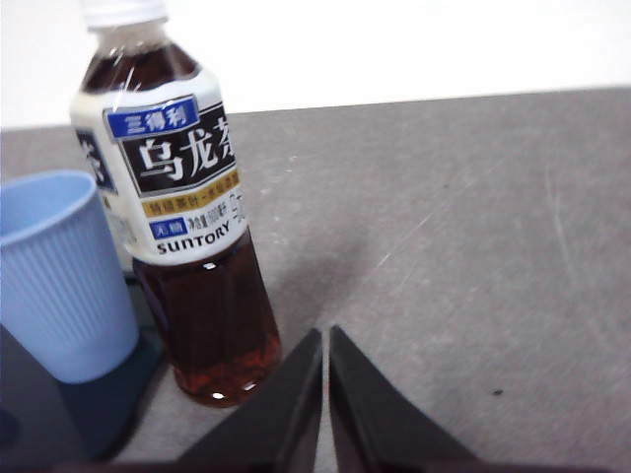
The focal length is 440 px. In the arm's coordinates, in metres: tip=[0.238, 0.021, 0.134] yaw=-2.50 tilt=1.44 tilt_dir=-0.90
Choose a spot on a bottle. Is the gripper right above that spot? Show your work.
Bottle: at (148, 115)
Where the gripper would land: below the picture
Gap right in the picture ≈ -0.057 m
Gap up in the picture ≈ 0.070 m
Picture right, in the arm's axes = (cos(yaw), sin(yaw)) = (cos(-2.50), sin(-2.50)) = (-0.801, -0.598)
Picture up, in the arm's axes = (-sin(yaw), cos(yaw)) = (0.598, -0.801)
Move = gap right × picture right + gap up × picture up = -0.057 × (-0.801, -0.598) + 0.070 × (0.598, -0.801) = (0.088, -0.022) m
New position = tip + move = (0.238, 0.021) + (0.088, -0.022) = (0.326, -0.001) m
Length of the move = √(0.088² + (-0.022)²) = 0.091 m
Lined up (within 0.02 m)? 0.091 ≥ 0.02, so no
